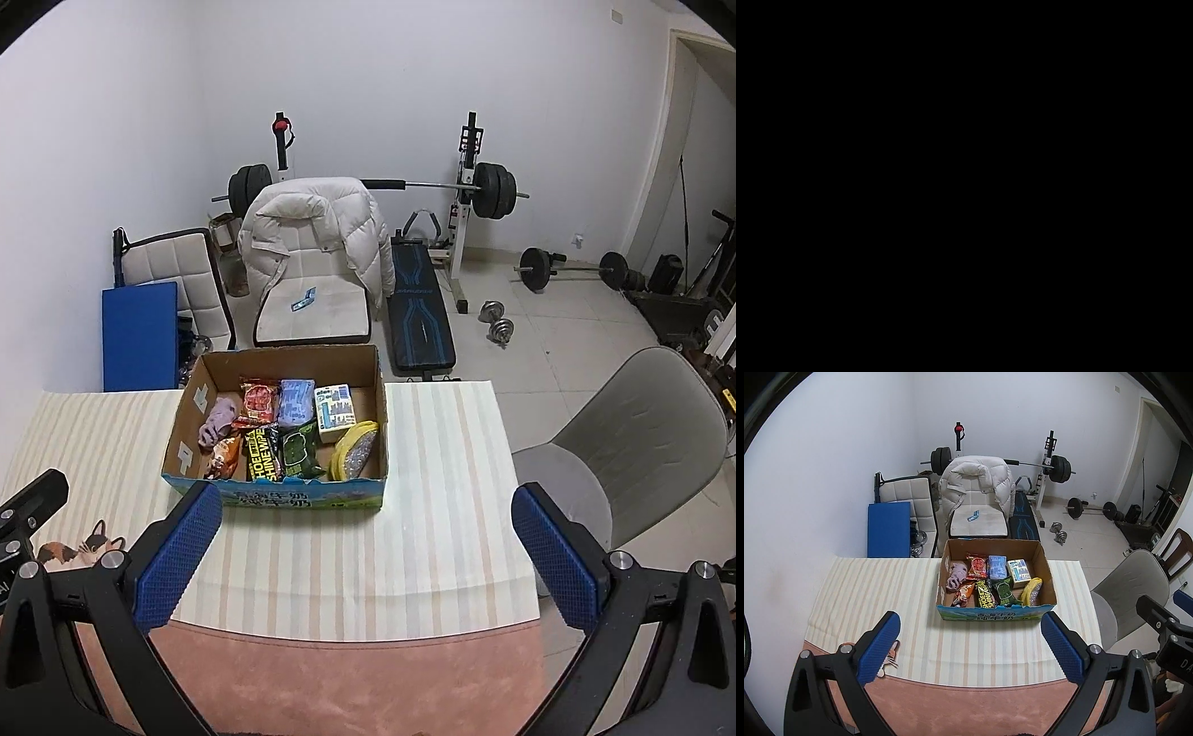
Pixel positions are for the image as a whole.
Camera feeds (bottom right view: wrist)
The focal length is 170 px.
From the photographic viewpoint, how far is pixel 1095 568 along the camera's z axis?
4.736 ft

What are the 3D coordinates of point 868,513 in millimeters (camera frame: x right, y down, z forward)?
(-642, -307, 933)

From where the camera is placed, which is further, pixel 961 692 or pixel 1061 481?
pixel 1061 481

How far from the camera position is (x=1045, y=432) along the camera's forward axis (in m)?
1.41

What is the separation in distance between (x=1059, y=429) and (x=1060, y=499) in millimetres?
1025

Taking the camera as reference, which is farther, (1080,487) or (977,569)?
(1080,487)

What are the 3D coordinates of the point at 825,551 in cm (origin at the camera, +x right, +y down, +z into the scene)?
(-68.6, -4.9, 60.2)

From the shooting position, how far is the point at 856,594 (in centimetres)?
56.4

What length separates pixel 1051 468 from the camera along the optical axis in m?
1.47

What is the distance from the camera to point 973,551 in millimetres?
611

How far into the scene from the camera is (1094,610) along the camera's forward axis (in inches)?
19.67

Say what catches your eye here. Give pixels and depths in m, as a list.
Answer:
- crumpled lilac cloth [955,575]: 0.553 m
- open brown cardboard box [1049,579]: 0.484 m
- striped cloth-covered worktop [869,595]: 0.564 m

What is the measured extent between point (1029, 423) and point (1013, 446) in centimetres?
36.2

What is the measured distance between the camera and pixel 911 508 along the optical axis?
3.554ft

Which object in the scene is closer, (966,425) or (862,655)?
(862,655)

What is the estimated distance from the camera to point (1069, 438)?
1.40 metres

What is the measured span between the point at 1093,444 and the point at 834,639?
2.88 m

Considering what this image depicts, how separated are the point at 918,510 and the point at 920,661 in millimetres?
943
